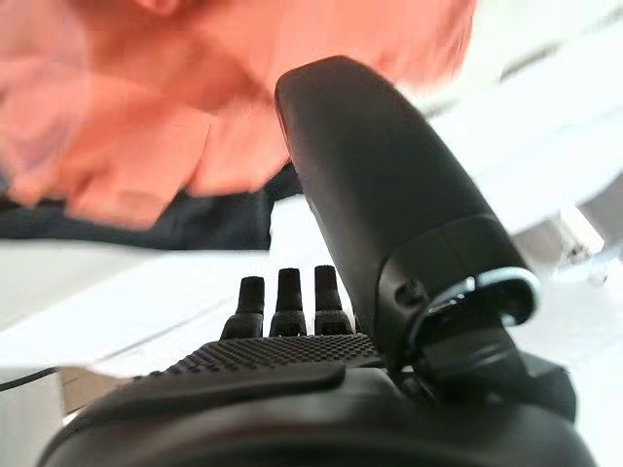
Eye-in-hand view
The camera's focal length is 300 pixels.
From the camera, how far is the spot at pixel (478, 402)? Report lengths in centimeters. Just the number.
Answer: 4.7
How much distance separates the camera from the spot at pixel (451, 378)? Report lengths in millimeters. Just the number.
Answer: 48
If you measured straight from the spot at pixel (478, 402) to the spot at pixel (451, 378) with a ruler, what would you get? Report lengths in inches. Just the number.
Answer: 0.2
